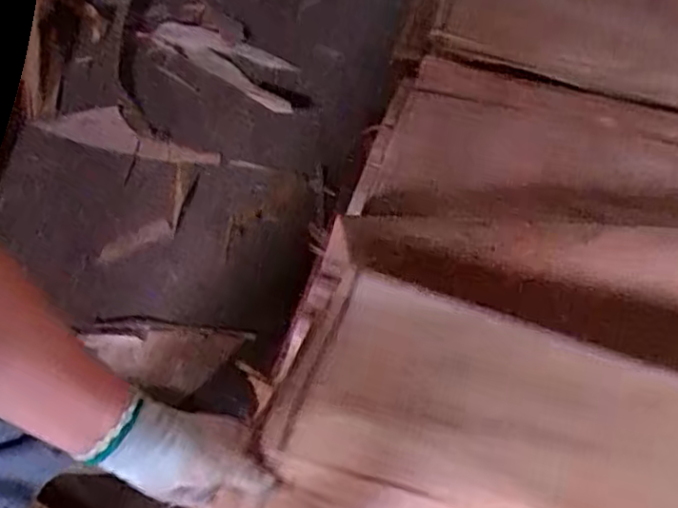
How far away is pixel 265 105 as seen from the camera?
5.395 ft

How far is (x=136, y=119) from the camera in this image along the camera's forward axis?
1.613 m

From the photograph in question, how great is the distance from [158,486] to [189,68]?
1468mm

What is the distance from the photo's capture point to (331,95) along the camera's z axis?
1755 mm

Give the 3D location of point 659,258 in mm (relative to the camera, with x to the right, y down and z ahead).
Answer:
(356, 5, 736)

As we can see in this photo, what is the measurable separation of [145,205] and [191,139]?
0.329m

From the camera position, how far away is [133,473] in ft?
1.668

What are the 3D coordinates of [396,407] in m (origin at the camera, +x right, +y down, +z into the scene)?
(0.052, 0.138, 0.596)

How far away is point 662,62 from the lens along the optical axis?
1243mm

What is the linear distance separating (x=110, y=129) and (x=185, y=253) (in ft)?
1.363

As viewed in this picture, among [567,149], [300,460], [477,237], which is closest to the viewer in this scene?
[300,460]

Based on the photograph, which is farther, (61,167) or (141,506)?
(61,167)

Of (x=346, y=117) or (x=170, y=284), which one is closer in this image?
(x=170, y=284)

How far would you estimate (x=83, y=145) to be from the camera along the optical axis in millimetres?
1566

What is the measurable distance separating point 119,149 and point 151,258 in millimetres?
331

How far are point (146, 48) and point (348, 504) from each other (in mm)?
1597

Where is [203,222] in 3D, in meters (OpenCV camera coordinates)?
(-0.293, -0.069, 1.431)

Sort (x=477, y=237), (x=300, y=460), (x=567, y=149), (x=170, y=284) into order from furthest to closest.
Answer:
(x=170, y=284), (x=567, y=149), (x=477, y=237), (x=300, y=460)

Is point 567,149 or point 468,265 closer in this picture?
point 468,265

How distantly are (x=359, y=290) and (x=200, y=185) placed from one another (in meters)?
0.876

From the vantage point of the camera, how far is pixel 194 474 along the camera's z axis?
51.9 centimetres

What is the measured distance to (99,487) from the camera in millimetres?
1060

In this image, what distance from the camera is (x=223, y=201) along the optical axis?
1.438 meters
